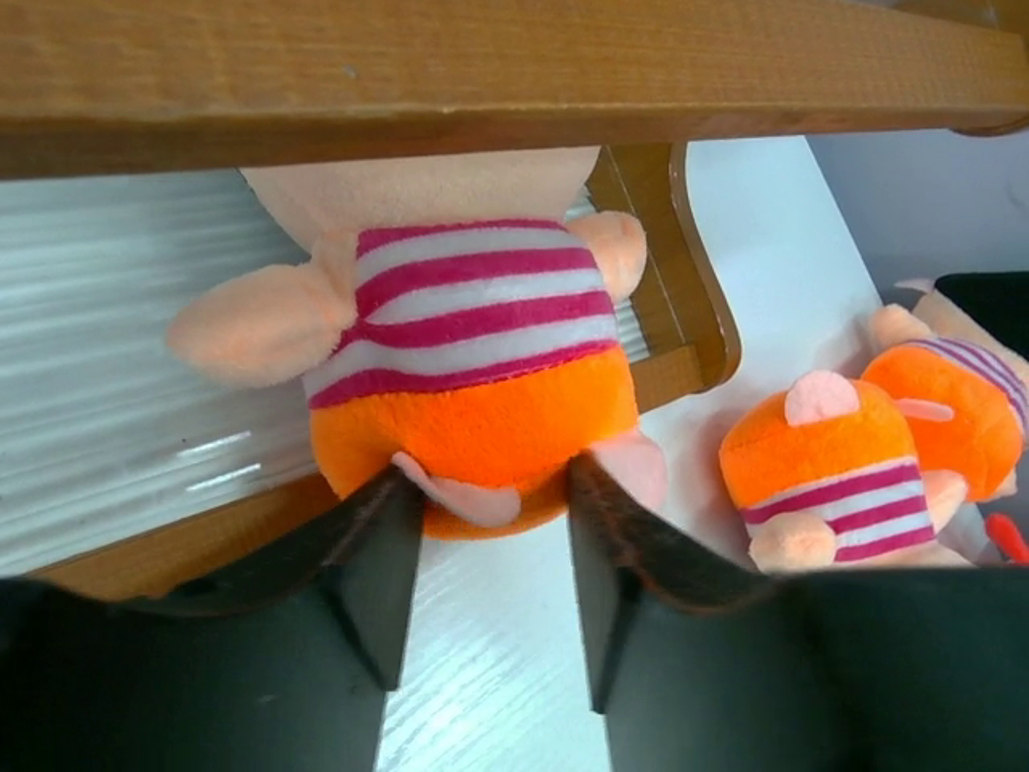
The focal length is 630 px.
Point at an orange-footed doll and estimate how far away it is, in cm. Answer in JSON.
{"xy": [444, 325], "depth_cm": 11.4}
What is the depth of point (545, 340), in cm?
12.0
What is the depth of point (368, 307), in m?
0.115
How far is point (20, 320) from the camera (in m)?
0.161
